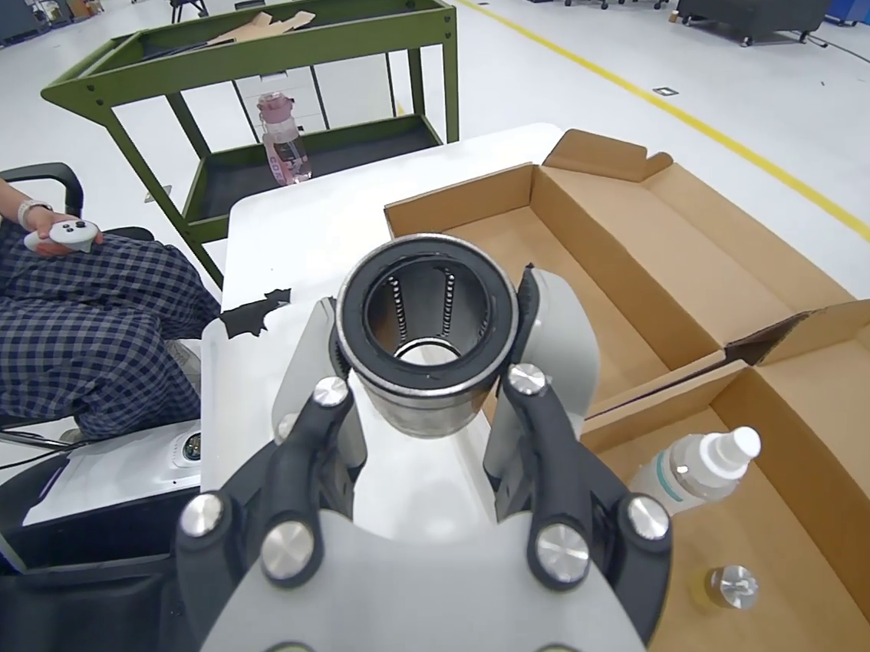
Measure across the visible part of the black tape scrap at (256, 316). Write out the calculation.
Actual size ≈ 6.0 cm
Edges: (226, 329), (288, 303)
Size in the image = √((288 - 226)² + (329 - 303)²) = 67 px
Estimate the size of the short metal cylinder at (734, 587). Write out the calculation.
Actual size ≈ 3.3 cm
Edges: (703, 587), (759, 587)
Size in the image = 759 - 703 = 56 px
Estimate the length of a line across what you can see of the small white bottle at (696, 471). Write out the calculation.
Actual size ≈ 3.8 cm
Edges: (685, 436), (707, 502)
Size in the image = √((707 - 685)² + (502 - 436)²) = 70 px
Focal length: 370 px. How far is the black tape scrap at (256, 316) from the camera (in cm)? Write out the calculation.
Depth = focal length × actual size / size in the image = 370 × 6.0 / 67 = 33.1 cm
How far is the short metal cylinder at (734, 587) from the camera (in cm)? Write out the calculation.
Depth = focal length × actual size / size in the image = 370 × 3.3 / 56 = 21.8 cm
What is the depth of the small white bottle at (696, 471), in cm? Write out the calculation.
Depth = focal length × actual size / size in the image = 370 × 3.8 / 70 = 20.1 cm
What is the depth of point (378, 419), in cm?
35.4
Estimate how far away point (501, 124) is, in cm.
195.9
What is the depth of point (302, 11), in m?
0.817
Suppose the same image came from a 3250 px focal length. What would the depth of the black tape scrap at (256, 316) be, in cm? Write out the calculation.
Depth = focal length × actual size / size in the image = 3250 × 6.0 / 67 = 291.0 cm
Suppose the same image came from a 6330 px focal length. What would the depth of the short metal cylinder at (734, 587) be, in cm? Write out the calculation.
Depth = focal length × actual size / size in the image = 6330 × 3.3 / 56 = 373.0 cm
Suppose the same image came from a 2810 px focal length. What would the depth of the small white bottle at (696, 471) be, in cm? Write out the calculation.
Depth = focal length × actual size / size in the image = 2810 × 3.8 / 70 = 152.5 cm
